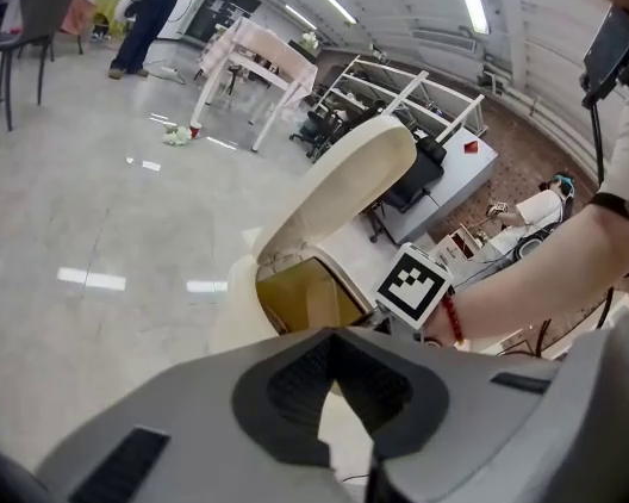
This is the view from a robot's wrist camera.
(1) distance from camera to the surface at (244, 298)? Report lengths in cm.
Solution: 19.9cm.
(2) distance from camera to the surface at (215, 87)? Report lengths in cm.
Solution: 114.7cm.
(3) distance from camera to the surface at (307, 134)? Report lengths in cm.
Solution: 242.6cm.
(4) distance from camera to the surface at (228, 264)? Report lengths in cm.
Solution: 60.9cm.
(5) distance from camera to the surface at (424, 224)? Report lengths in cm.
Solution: 171.3cm.
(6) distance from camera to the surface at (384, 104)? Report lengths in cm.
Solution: 158.8cm.
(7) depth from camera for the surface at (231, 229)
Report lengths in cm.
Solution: 70.4cm.
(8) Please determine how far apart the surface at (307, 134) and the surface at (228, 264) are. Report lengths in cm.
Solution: 258.7cm.
